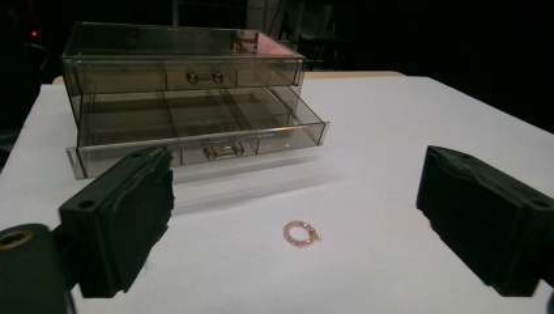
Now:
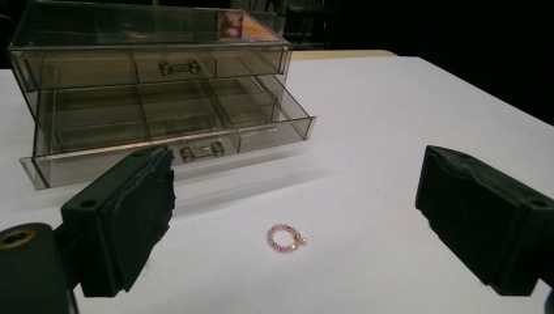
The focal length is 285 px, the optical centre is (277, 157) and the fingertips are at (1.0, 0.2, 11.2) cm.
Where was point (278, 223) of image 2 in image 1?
[294, 219]
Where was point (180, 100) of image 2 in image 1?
[204, 106]
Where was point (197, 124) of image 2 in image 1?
[217, 130]
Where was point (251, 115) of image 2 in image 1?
[267, 124]
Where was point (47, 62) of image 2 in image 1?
[90, 69]
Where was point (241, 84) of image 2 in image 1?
[256, 98]
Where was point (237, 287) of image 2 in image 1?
[254, 275]
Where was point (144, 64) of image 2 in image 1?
[173, 73]
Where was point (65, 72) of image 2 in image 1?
[105, 79]
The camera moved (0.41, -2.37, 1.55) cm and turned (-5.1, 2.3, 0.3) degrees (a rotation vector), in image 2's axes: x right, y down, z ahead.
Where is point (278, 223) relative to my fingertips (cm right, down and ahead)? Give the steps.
Same point in image 1: (294, 219)
Lens distortion: small
Corrected for the turn = (294, 219) rotated by (5.1, -2.3, -0.3) degrees = (283, 193)
Shift in y = 193 - 223 = -30 px
Pixels from centre = 193 - 157 = 36 px
Depth = (focal length × move down - pixels from centre × move ahead) / shift = (285 × (-2.37) - 36 × 1.55) / (-30) = (-675.45 - 55.8) / (-30) = -731.25 / (-30) = 24.4 cm
Right of the camera = (x - centre x) × depth / focal length = (278 - 277) × 24.4 / 285 = 0.1 cm
Down from the camera = (y - centre y) × depth / focal length = (223 - 157) × 24.4 / 285 = 5.7 cm
Offset = (right, down, depth) - fingertips = (0.1, 5.7, 24.4) - (1.0, 0.2, 11.2) = (-0.9, 5.5, 13.2) cm
Between the fingers? no
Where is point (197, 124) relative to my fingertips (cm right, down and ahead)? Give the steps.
Same point in image 1: (217, 130)
Lens distortion: small
Corrected for the turn = (217, 130) rotated by (5.1, -2.3, -0.3) degrees = (204, 104)
Shift in y = 104 - 124 = -20 px
Pixels from centre = 104 - 157 = -53 px
Depth = (focal length × move down - pixels from centre × move ahead) / shift = (285 × (-2.37) - (-53) × 1.55) / (-20) = (-675.45 - (-82.15)) / (-20) = -593.3 / (-20) = 29.7 cm
Right of the camera = (x - centre x) × depth / focal length = (197 - 277) × 29.7 / 285 = -8.3 cm
Down from the camera = (y - centre y) × depth / focal length = (124 - 157) × 29.7 / 285 = -3.4 cm
Offset = (right, down, depth) - fingertips = (-8.3, -3.4, 29.7) - (1.0, 0.2, 11.2) = (-9.3, -3.6, 18.5) cm
Between the fingers? no
